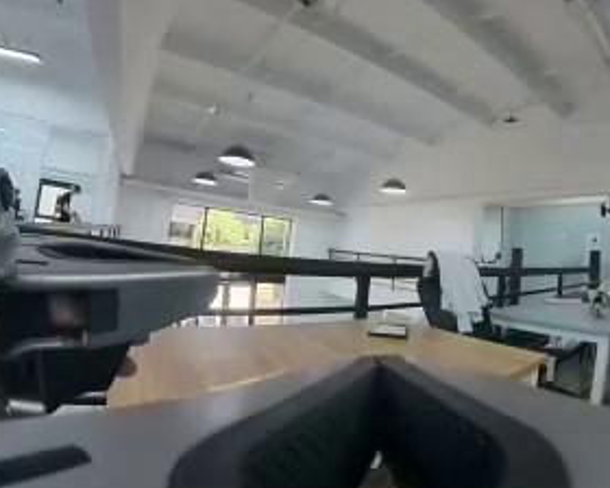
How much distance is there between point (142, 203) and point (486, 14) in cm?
593.6

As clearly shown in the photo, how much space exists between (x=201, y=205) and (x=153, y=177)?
1.028 meters

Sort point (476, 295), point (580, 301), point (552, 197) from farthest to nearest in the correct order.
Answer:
1. point (552, 197)
2. point (580, 301)
3. point (476, 295)

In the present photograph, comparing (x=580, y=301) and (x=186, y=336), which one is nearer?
(x=186, y=336)

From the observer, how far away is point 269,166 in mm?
6227

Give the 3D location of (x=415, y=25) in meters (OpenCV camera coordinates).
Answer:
(1.148, -2.455, 3.040)

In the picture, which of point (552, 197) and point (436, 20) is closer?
point (436, 20)

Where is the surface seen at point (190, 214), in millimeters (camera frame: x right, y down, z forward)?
(-2078, -501, 5984)

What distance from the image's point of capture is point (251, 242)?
6196mm

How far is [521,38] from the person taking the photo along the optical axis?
262.7 cm

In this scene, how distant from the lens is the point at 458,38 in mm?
3028

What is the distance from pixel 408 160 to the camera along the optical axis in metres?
6.390

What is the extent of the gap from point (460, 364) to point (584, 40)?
145.87 inches

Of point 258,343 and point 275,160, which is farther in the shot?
point 275,160

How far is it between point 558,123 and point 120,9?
5492 mm

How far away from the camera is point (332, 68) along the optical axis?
4308mm

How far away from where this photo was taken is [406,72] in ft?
12.812

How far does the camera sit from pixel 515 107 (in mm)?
3986

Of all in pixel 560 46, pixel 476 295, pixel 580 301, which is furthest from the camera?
pixel 560 46

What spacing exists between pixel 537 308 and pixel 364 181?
5004 millimetres

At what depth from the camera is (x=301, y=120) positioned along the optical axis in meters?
5.892

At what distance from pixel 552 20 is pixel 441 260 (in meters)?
2.895

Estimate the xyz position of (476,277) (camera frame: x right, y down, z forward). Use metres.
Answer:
(0.890, 0.198, 1.583)
